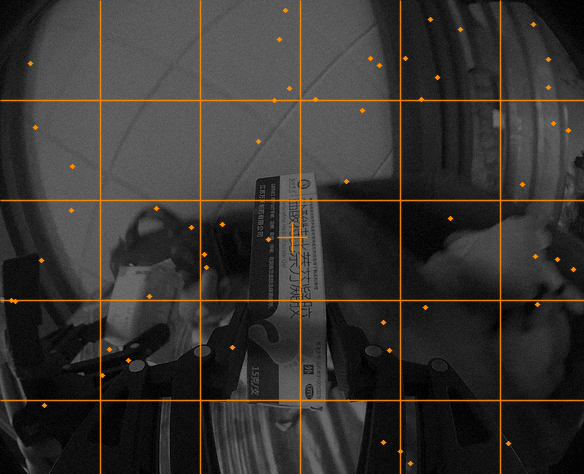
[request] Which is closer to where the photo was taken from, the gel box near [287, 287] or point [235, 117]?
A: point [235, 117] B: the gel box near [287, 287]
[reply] B: the gel box near [287, 287]
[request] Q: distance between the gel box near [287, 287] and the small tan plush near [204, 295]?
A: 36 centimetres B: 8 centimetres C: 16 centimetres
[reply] A: 36 centimetres
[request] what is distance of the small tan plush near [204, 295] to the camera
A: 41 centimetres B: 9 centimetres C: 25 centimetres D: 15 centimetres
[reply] A: 41 centimetres
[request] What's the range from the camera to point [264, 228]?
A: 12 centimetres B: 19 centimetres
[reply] A: 12 centimetres
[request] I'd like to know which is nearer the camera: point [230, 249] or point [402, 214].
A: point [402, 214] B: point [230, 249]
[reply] A: point [402, 214]
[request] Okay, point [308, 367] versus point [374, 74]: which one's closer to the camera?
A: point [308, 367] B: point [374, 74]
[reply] A: point [308, 367]
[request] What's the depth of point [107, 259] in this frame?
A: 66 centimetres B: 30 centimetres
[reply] A: 66 centimetres
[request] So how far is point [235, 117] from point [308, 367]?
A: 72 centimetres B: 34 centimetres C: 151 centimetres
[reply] A: 72 centimetres
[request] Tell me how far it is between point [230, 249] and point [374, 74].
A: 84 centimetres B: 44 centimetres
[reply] A: 84 centimetres
